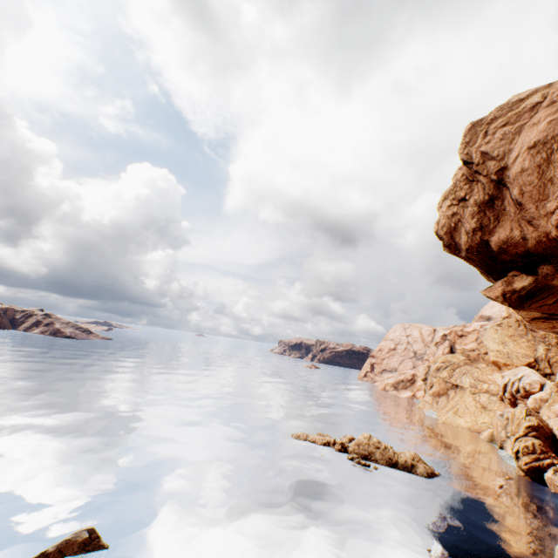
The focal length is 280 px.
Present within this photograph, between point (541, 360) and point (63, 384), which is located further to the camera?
point (541, 360)

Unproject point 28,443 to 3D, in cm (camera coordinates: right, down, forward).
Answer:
(-2363, 1549, 2630)

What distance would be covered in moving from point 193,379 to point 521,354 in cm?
7338

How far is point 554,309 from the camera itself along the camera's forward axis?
18.4 meters

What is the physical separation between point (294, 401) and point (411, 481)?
32607 mm

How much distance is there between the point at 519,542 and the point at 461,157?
30664mm

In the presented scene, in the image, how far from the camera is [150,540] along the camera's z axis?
1686 cm

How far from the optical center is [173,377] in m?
67.2

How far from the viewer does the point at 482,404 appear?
5975 cm

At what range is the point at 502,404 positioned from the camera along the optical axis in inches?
2277

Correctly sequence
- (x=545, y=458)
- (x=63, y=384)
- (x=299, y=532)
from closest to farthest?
(x=299, y=532)
(x=545, y=458)
(x=63, y=384)

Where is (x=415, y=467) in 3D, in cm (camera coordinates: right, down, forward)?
(1565, 2165, 3200)

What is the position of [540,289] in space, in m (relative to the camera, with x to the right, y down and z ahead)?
(17.08, 0.71, 18.25)

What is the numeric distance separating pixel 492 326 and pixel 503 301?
207 ft

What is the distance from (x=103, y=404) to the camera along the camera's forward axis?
133ft

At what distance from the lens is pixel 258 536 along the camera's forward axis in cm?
1845

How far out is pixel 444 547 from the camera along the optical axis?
20.0m

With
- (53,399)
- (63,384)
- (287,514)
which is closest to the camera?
(287,514)

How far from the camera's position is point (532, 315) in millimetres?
22906

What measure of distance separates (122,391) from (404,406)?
65.9 metres

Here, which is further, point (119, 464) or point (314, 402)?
point (314, 402)

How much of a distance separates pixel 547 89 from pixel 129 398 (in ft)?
195

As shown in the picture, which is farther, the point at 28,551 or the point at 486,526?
the point at 486,526
